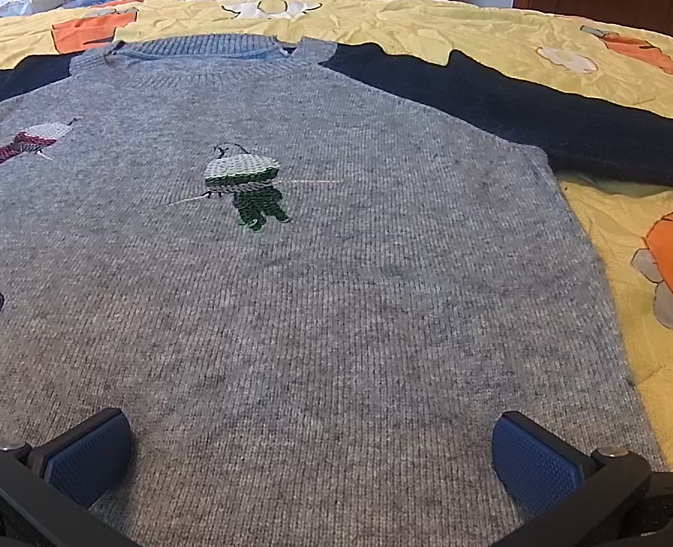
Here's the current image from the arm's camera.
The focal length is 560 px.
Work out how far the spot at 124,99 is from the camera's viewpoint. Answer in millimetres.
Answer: 333 mm
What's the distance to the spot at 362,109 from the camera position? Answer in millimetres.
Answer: 314 mm
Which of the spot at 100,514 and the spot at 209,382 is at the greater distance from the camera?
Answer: the spot at 209,382
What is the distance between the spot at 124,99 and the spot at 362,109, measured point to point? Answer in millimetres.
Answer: 155 mm
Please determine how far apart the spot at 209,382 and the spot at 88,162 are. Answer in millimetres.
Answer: 165 mm
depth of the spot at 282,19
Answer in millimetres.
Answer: 476 mm
